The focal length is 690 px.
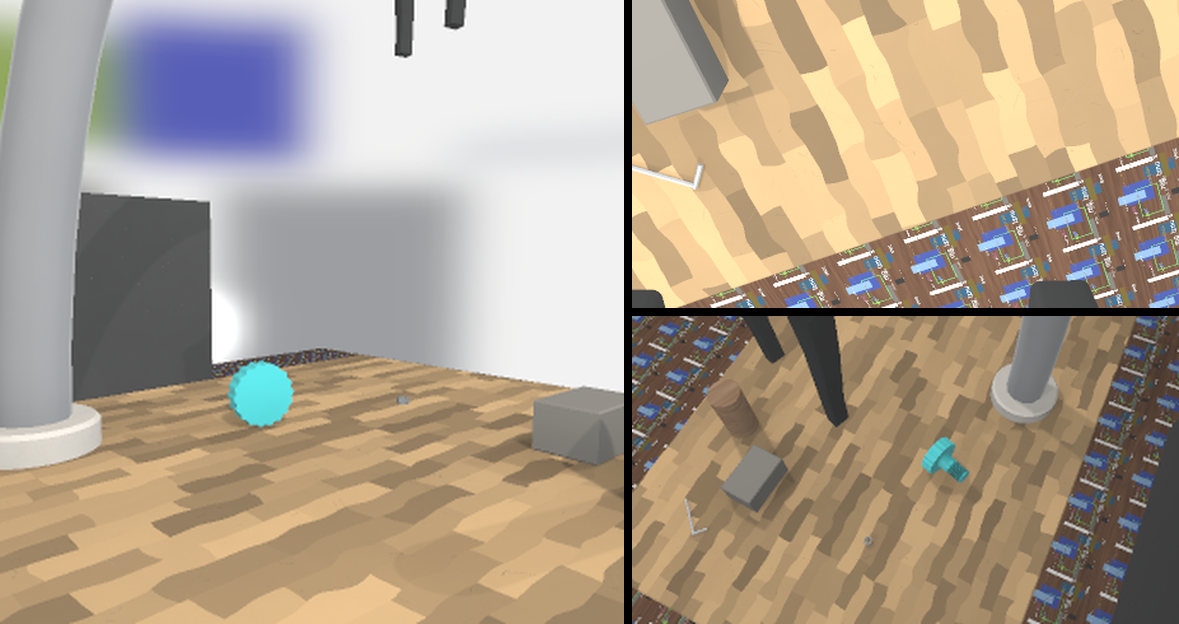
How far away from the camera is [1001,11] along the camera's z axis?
398mm

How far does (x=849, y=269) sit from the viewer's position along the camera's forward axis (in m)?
1.639

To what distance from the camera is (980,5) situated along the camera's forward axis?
0.396 meters

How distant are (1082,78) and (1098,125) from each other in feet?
0.114

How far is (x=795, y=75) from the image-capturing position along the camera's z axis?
41.6cm

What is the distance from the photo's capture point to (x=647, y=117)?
391 mm

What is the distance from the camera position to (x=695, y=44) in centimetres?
38.4

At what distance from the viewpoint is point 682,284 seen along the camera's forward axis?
49.1 cm

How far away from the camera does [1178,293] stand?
1.688 meters

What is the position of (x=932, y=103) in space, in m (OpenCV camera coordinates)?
(0.017, -0.031, 0.426)

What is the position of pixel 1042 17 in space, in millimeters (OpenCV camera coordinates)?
(79, -79, 400)

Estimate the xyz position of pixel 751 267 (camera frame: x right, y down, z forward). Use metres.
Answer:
(-0.106, 0.078, 0.484)

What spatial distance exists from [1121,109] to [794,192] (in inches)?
8.49

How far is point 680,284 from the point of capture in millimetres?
491
